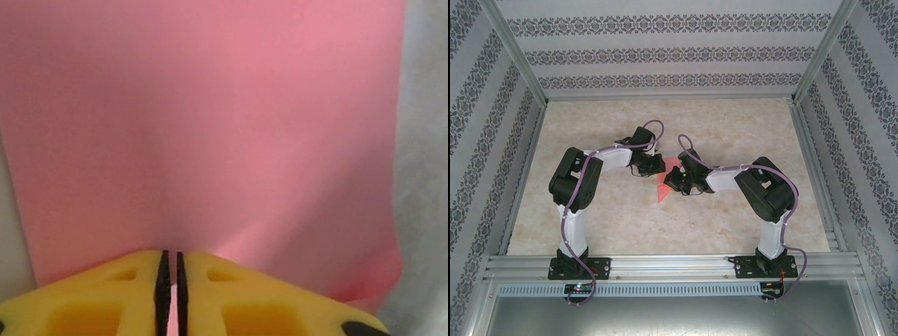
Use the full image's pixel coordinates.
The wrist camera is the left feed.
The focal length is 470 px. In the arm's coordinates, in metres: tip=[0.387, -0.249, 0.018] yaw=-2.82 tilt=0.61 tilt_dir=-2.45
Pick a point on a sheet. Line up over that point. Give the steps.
Sheet: pixel (188, 87)
Going straight down, the gripper lands at: (166, 268)
Offset right in the picture ≈ 0.003 m
Offset up in the picture ≈ 0.038 m
Picture right, in the arm's axes = (cos(yaw), sin(yaw)) = (cos(-2.82), sin(-2.82)) = (-0.949, -0.316)
Picture up, in the arm's axes = (-sin(yaw), cos(yaw)) = (0.316, -0.949)
Move = offset right × picture right + offset up × picture up = 0.003 × (-0.949, -0.316) + 0.038 × (0.316, -0.949) = (0.009, -0.037) m
Goal = tip + move = (0.387, -0.249) + (0.009, -0.037) = (0.396, -0.286) m
Length of the move = √(0.009² + (-0.037)²) = 0.038 m
Lined up to begin with (within 0.02 m)? 0.038 ≥ 0.02, so no
